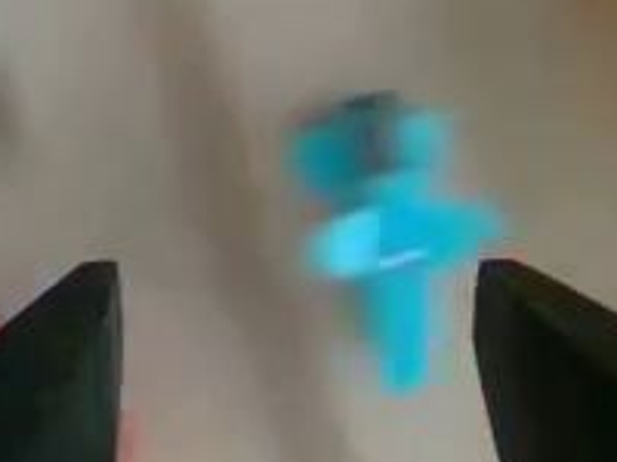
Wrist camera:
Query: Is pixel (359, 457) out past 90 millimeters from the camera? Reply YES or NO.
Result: YES
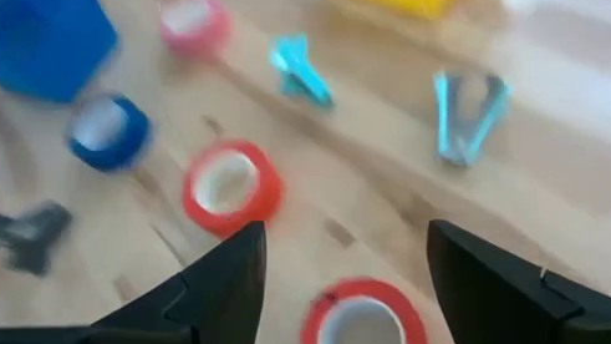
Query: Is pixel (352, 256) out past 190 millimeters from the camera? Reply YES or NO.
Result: YES
